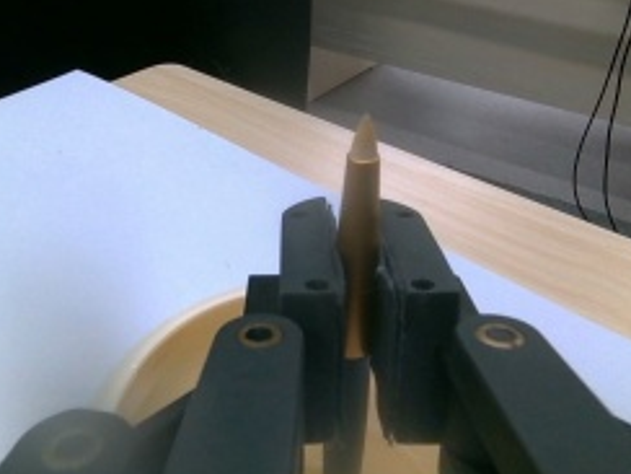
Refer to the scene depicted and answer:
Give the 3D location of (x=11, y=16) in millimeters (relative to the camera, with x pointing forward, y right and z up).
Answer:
(1047, -590, 427)

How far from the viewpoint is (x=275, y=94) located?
141.9 centimetres

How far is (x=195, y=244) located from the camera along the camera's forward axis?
319 mm

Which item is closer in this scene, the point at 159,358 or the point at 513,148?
the point at 159,358

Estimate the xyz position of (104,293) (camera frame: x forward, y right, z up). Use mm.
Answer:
(290, -110, -29)

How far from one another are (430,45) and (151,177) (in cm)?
126.1

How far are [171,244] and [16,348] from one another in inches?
3.75

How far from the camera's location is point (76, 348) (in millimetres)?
262

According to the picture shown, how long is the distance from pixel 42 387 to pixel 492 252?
0.815 ft

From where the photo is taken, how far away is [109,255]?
1.033ft

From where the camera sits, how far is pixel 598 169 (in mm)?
1535

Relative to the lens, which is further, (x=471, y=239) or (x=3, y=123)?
(x=3, y=123)

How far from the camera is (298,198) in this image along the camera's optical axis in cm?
35.3

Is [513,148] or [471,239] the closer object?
[471,239]

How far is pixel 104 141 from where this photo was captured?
417 mm

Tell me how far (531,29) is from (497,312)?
47.27 inches

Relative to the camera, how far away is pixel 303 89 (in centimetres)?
136.1

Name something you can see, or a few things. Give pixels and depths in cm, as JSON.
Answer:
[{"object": "wooden-handled brush", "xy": [360, 213], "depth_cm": 8.9}]
